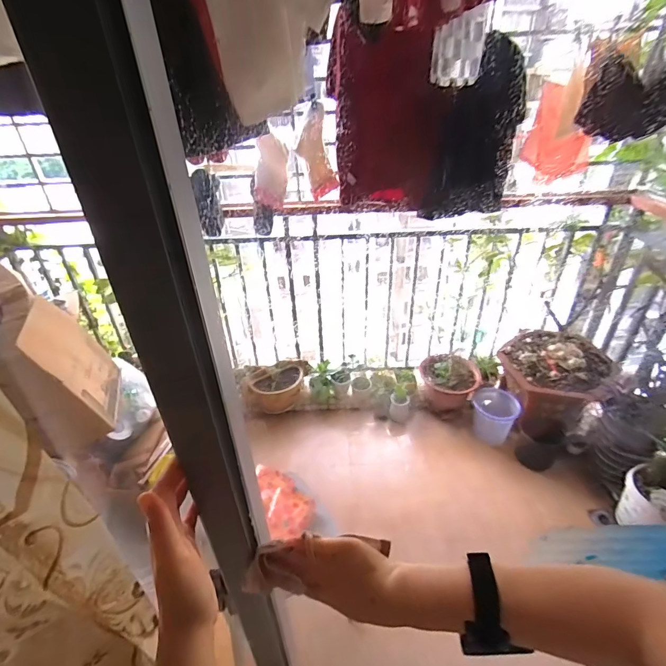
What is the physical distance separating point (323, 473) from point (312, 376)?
52.6 cm

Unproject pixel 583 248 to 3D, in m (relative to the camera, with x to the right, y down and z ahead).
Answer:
(1.224, -0.413, 1.861)

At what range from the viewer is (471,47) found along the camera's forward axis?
1220 millimetres

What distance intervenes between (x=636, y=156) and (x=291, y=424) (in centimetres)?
206.5

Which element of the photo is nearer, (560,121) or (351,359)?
(560,121)

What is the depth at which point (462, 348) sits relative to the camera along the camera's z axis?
211.2 cm

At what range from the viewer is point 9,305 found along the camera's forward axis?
3.985ft

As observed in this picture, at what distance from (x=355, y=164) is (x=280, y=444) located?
147.1 cm

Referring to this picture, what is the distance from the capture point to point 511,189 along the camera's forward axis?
1715 millimetres

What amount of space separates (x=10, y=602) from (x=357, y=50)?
156.5 cm

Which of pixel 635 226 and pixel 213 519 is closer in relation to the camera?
pixel 213 519

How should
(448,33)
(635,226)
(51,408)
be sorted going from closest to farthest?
(448,33) → (51,408) → (635,226)

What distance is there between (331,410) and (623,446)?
1375 mm

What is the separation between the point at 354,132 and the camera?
153.6 centimetres

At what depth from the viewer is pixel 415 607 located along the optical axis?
380 mm

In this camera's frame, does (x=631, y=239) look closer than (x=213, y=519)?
No

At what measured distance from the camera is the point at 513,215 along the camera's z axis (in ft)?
6.776

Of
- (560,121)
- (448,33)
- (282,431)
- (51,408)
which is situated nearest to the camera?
(448,33)

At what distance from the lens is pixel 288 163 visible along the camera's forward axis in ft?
5.371

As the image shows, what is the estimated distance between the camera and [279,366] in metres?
2.133

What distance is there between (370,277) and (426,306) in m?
0.355

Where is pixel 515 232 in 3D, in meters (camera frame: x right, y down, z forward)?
(0.909, -0.500, 1.895)

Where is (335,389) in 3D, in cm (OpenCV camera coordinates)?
(1.4, 32.9, 220.1)
